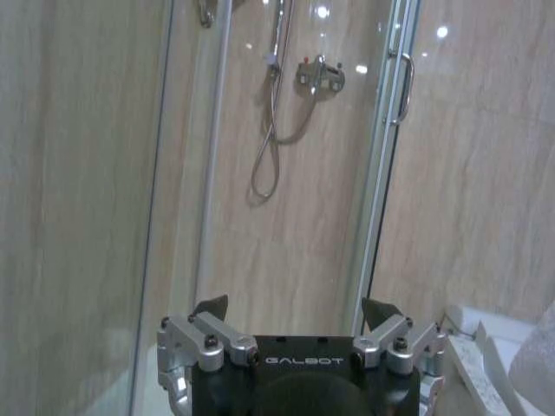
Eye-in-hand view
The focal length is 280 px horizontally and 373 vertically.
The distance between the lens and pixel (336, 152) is 128 cm.
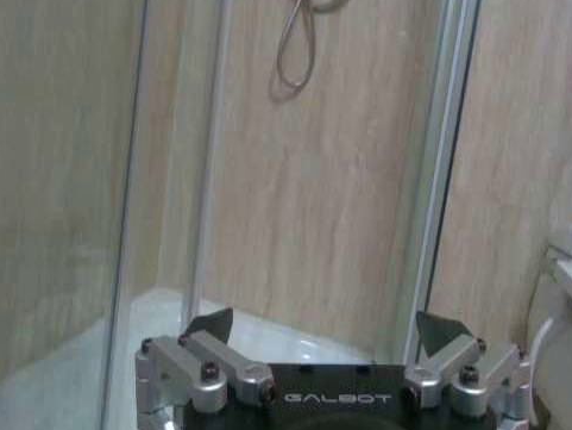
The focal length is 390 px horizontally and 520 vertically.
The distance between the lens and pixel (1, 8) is 65 cm.
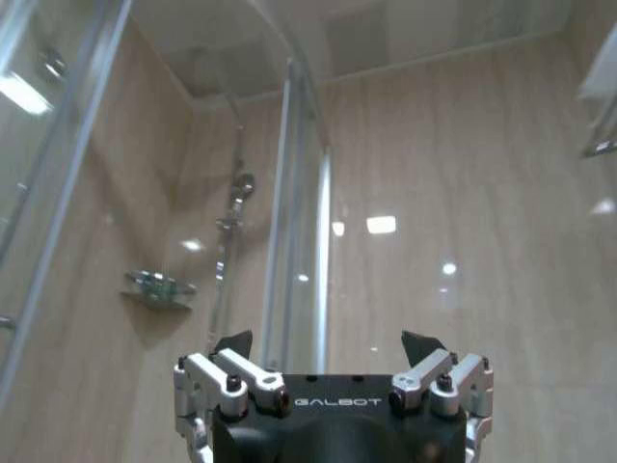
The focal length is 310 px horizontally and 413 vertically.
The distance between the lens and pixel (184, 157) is 187 cm.
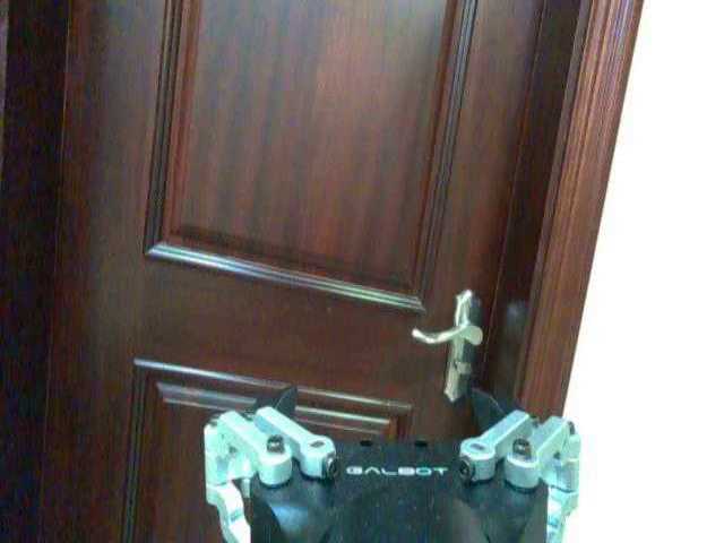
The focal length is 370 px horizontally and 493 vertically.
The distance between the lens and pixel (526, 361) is 52 cm.
